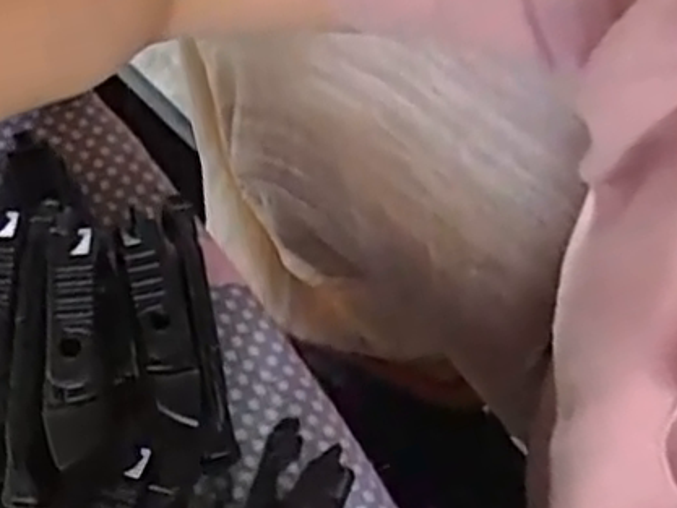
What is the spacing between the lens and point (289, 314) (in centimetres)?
68.0

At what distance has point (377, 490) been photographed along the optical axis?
0.915 ft

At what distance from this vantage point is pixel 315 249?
1.609 feet

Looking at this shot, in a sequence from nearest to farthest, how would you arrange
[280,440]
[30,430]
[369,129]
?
[30,430]
[280,440]
[369,129]

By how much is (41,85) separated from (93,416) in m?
0.11

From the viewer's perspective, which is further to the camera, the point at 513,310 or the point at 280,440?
the point at 513,310

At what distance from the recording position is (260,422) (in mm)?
282

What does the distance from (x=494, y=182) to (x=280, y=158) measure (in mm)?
90

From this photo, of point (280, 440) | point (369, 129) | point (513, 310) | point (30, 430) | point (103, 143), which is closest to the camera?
point (30, 430)

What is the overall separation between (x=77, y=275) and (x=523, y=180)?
0.24 meters

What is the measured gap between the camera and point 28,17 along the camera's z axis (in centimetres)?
28.4

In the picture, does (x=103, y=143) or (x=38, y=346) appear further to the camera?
(x=103, y=143)

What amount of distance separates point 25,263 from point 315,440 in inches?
3.69

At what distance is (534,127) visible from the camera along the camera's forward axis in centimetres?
43.0

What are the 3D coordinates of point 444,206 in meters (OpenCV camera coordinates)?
(0.043, -0.020, 0.442)

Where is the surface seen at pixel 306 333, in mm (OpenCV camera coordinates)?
(-23, 54, 697)

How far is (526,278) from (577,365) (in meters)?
0.14

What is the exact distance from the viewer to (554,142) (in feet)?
1.43

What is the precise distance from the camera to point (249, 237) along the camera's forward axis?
617 millimetres

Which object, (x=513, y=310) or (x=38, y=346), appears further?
(x=513, y=310)

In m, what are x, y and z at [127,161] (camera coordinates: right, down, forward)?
(-0.066, -0.029, 0.314)

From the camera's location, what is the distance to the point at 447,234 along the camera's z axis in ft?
1.48

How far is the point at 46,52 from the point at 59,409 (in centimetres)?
11.2
